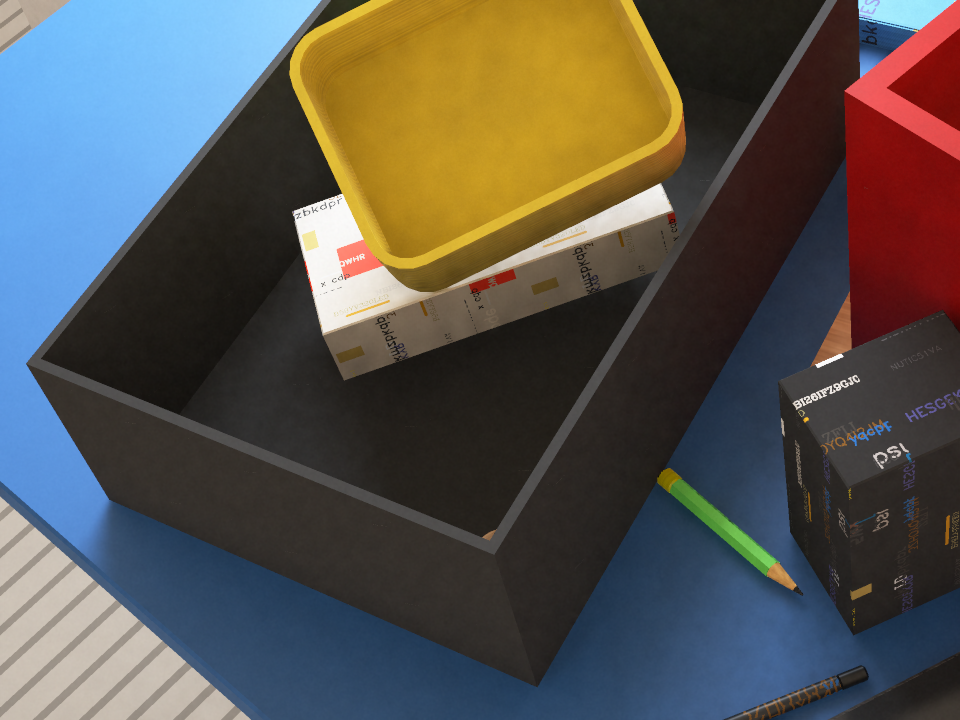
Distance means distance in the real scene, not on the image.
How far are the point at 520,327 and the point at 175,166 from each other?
0.260 meters

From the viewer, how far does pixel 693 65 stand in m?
1.061

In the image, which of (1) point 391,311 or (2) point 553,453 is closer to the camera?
(2) point 553,453

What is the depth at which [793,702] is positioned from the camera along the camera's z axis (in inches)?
32.71

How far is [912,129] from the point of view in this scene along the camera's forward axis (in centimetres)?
73.8

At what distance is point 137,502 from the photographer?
0.955 metres

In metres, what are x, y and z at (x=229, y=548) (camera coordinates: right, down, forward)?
(-0.127, 0.095, 0.937)

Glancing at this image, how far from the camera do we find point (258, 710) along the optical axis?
0.884 metres

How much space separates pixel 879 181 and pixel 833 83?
20.3 centimetres

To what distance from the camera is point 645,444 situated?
891 mm

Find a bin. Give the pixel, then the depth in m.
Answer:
(485, 123), 0.921 m

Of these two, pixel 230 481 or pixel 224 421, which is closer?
pixel 230 481

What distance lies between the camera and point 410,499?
93.8 cm

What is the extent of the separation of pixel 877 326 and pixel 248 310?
35.4 centimetres

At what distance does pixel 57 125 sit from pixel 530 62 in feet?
1.225

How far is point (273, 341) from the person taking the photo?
1.017 metres

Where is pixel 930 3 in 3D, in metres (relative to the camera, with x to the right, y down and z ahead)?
(0.258, -0.204, 1.061)

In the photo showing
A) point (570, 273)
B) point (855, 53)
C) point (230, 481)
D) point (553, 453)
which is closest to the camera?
point (553, 453)
